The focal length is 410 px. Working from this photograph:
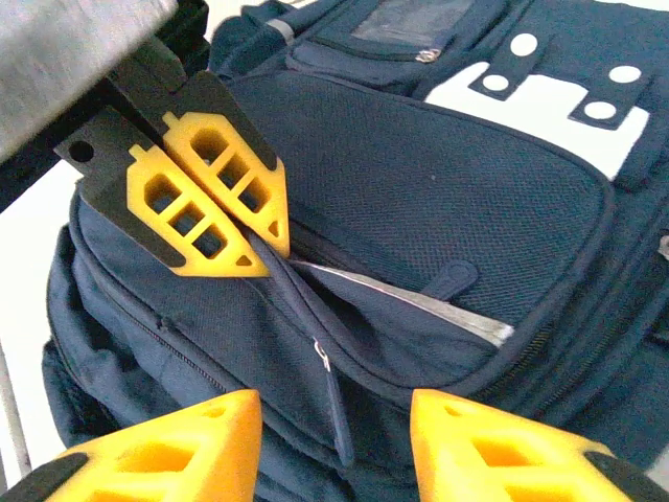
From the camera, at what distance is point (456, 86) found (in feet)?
0.824

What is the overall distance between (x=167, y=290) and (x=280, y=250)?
0.054 metres

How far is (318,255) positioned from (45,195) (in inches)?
12.80

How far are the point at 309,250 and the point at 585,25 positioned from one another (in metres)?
0.242

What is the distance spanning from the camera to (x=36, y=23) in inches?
2.41

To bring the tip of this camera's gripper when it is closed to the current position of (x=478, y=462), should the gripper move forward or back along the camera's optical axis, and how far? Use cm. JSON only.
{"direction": "back", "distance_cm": 3.2}

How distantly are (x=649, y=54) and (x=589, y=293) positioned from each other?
0.561ft

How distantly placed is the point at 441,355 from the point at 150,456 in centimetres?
10.0

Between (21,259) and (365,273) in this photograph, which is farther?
(21,259)

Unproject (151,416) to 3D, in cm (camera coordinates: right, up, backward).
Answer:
(-7.6, -6.6, -16.8)

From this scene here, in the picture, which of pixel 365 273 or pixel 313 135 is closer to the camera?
pixel 365 273

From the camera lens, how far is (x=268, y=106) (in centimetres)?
23.7

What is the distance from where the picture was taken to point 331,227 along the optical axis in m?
0.182

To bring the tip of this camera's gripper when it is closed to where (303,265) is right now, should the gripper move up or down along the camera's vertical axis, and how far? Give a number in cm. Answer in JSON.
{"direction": "up", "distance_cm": 3.2}

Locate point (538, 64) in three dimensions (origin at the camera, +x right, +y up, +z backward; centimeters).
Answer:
(12.6, 11.8, -25.1)

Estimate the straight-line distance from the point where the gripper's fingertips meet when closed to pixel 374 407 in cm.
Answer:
5.7

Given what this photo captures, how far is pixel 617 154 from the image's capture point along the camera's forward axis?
0.664 feet

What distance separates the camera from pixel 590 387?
0.532 ft

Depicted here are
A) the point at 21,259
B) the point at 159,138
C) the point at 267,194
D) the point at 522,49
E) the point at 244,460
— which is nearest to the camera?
the point at 244,460

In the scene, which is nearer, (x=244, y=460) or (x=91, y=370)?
(x=244, y=460)

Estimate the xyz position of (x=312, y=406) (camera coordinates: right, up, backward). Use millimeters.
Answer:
(-8, -53, -146)

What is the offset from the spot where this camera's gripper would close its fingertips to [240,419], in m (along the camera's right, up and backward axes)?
(-0.018, 0.005, 0.018)

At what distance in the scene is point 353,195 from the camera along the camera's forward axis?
0.190 meters

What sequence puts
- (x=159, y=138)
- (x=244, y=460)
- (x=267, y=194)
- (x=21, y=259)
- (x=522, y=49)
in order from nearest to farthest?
1. (x=244, y=460)
2. (x=159, y=138)
3. (x=267, y=194)
4. (x=522, y=49)
5. (x=21, y=259)

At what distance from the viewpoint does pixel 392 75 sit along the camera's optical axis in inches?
10.65

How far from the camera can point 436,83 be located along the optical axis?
0.846 ft

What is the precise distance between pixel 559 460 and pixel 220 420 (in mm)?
57
